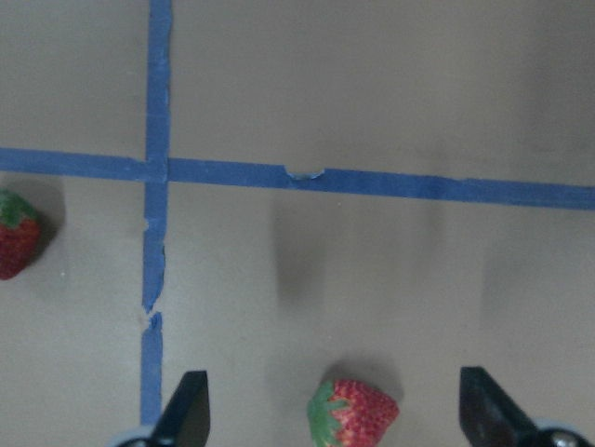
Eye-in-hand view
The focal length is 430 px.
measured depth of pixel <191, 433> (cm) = 13
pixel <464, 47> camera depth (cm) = 16
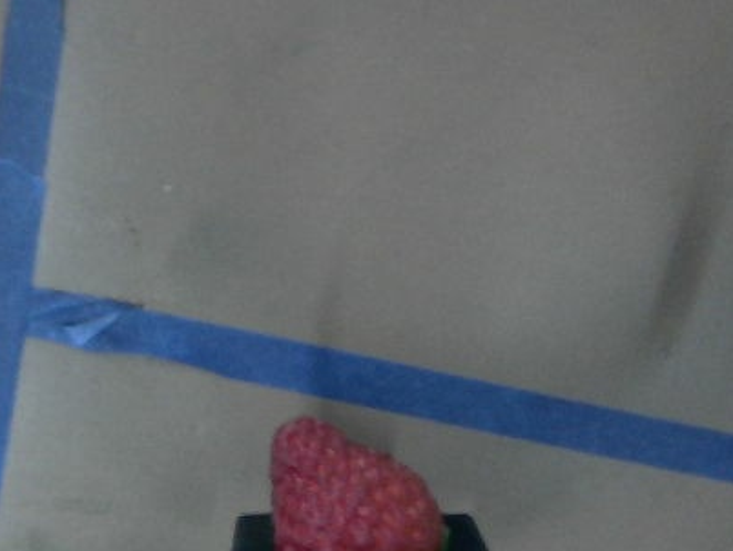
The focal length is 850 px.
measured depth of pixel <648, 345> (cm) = 16
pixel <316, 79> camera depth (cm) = 14
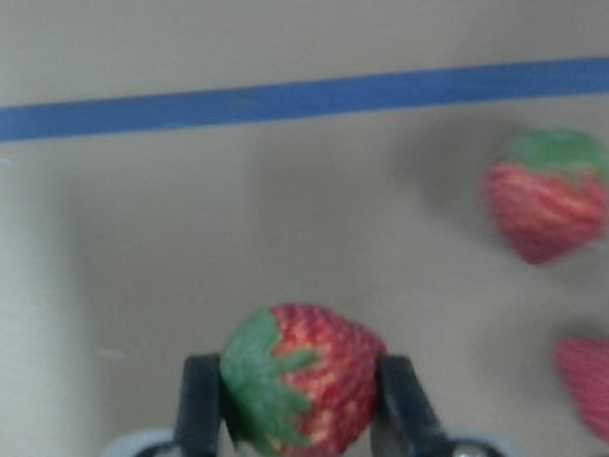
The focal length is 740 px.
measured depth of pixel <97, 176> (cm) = 20
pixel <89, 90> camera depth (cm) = 19
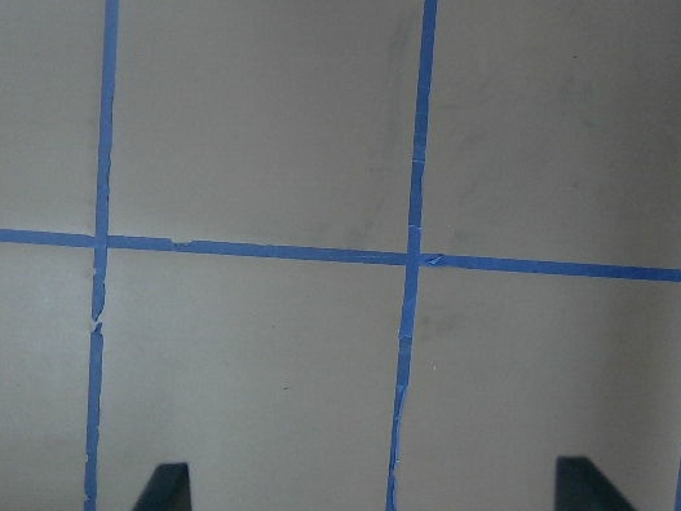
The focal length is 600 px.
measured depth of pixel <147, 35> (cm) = 44
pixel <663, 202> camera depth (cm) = 46
